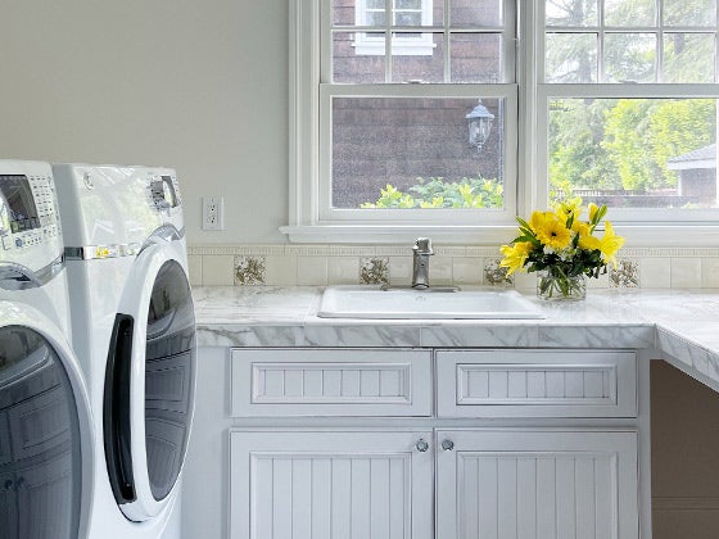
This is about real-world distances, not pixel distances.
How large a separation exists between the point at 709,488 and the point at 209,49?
6.83 feet

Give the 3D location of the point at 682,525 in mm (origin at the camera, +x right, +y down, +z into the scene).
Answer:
(1007, 799, 2609)

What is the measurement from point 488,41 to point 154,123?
1.10 meters

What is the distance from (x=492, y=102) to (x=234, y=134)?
83cm

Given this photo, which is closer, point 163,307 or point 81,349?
point 81,349

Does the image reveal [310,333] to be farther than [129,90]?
No

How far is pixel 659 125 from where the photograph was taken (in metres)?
2.67

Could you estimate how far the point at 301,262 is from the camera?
2660 millimetres

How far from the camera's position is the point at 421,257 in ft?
8.23

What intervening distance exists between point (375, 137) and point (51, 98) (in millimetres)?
1025

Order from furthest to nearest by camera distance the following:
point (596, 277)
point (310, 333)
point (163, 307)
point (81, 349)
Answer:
point (596, 277) > point (310, 333) > point (163, 307) > point (81, 349)

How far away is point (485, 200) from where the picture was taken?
8.80ft

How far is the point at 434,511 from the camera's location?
77.2 inches

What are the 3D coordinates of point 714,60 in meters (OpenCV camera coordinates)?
(1.14, -0.67, 2.69)

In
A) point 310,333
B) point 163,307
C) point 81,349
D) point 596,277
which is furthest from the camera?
point 596,277

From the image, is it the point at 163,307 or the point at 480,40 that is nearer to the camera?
the point at 163,307

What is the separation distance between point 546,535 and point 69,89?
1.92m

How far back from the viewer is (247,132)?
2631 mm

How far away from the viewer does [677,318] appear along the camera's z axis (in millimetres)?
2012

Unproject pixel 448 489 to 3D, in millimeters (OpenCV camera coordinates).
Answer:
(208, 514, 1952)

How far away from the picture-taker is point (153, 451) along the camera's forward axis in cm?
148

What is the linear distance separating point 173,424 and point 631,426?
1045 millimetres

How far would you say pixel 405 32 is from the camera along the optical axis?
2.68 m
